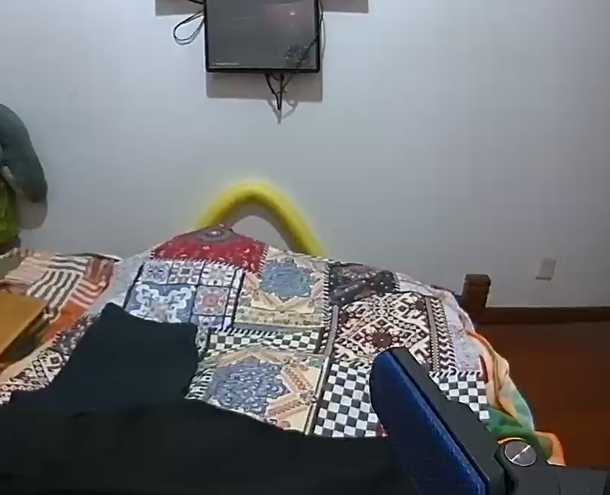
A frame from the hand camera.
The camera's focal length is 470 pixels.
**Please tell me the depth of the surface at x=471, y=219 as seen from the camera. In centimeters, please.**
180.3 cm

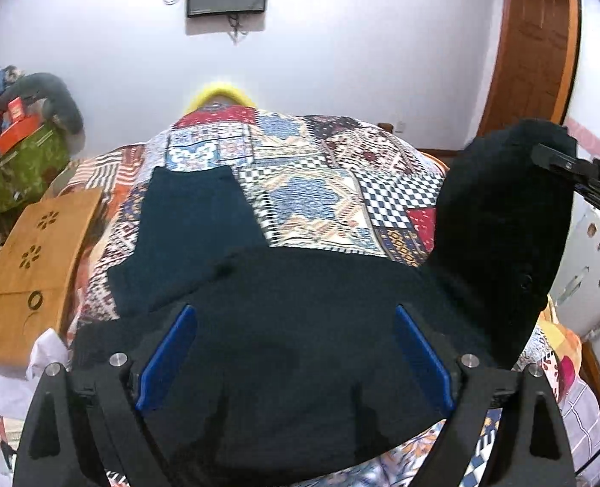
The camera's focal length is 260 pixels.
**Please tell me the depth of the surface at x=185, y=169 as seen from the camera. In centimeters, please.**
56.4 cm

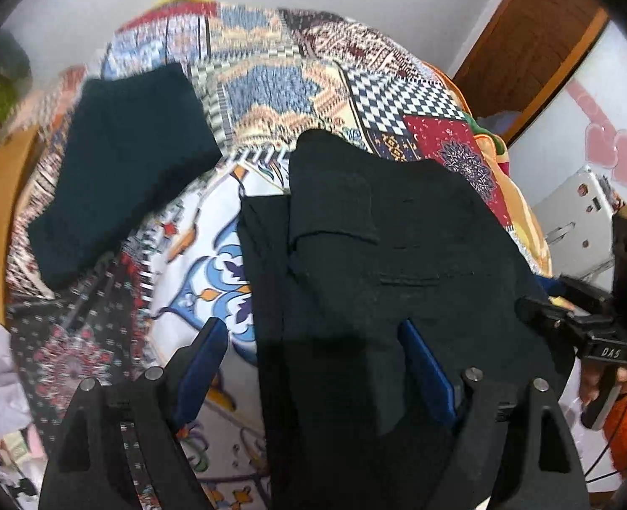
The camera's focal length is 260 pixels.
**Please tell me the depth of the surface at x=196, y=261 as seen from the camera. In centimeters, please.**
14.6 cm

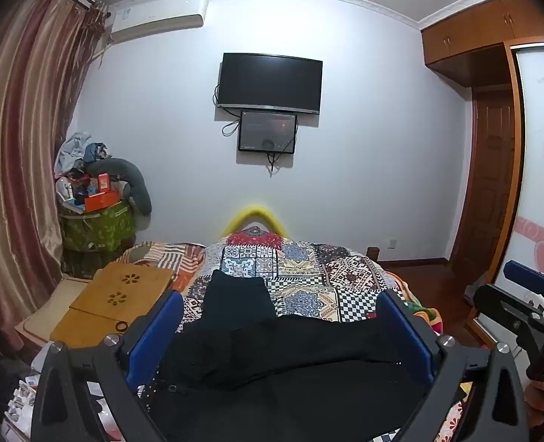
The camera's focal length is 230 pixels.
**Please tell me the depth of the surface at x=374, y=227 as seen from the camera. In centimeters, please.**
190.2 cm

